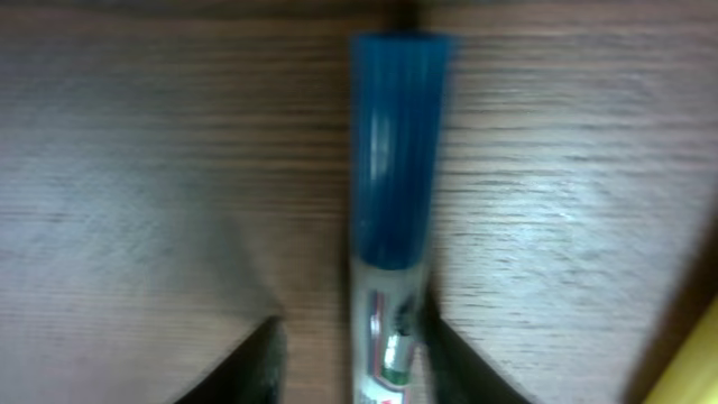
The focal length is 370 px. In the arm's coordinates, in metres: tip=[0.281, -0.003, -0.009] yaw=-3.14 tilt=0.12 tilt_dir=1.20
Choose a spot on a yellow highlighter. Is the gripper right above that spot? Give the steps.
Yellow highlighter: at (687, 386)
Going straight down, the gripper lands at: (355, 334)
Gap right in the image ≈ 0.082 m
Gap up in the image ≈ -0.006 m
Image right, in the arm's axes = (cos(yaw), sin(yaw)) = (cos(-3.14), sin(-3.14)) = (-1.000, -0.002)
Image up, in the arm's axes = (-sin(yaw), cos(yaw)) = (0.002, -1.000)
Move = gap right × image right + gap up × image up = 0.082 × (-1.000, -0.002) + (-0.006) × (0.002, -1.000) = (-0.082, 0.006) m
New position = tip + move = (0.281, -0.003) + (-0.082, 0.006) = (0.199, 0.003) m
Distance to move = √((-0.082)² + 0.006²) = 0.082 m
Lined up (within 0.02 m)? 0.082 ≥ 0.02, so no
